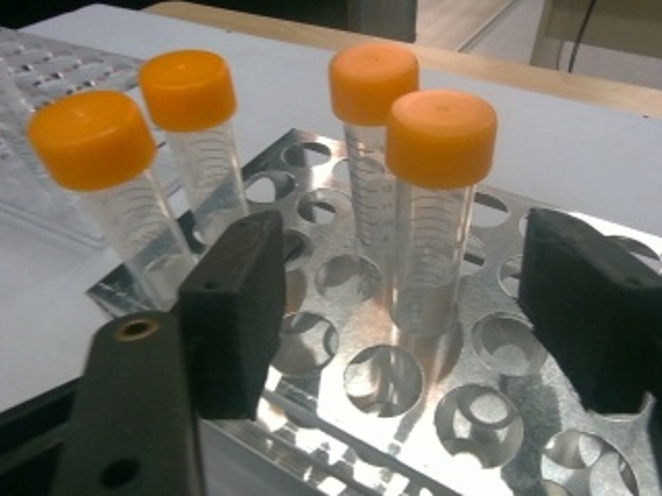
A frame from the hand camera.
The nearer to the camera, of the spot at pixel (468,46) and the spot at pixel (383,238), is the spot at pixel (383,238).
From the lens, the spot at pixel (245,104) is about 36.4 cm away.
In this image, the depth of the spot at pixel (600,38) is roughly 123.7 cm.
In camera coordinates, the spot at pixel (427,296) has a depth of 10.8 cm.
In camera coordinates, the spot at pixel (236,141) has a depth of 32.5 cm.
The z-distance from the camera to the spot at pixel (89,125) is 9.0 cm.
